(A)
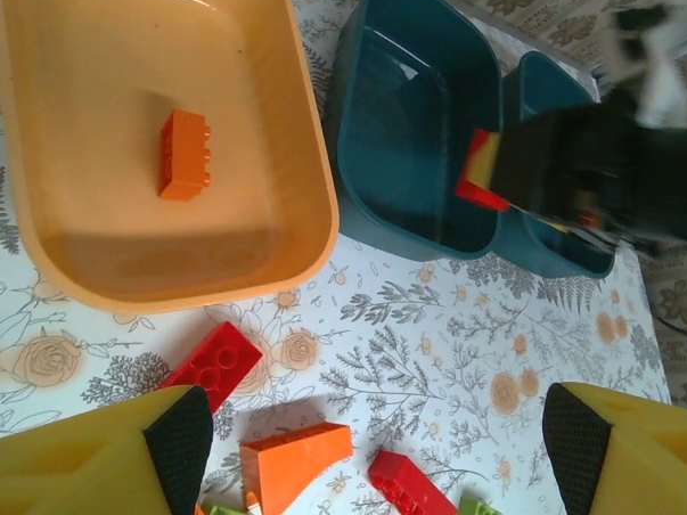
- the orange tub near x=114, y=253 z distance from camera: 26.1 cm
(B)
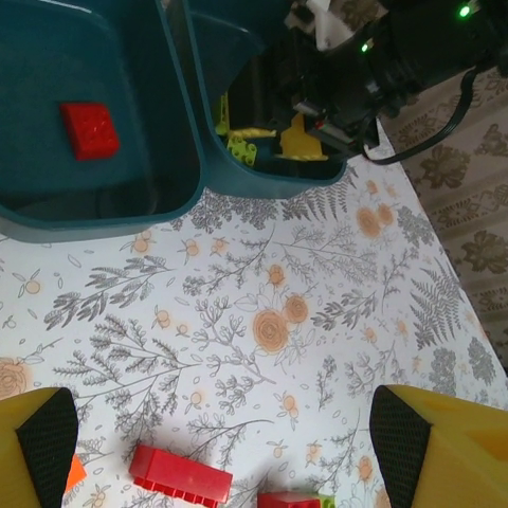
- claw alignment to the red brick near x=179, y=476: 2.6 cm left, 17.5 cm down
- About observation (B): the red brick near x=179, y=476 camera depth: 26.7 cm
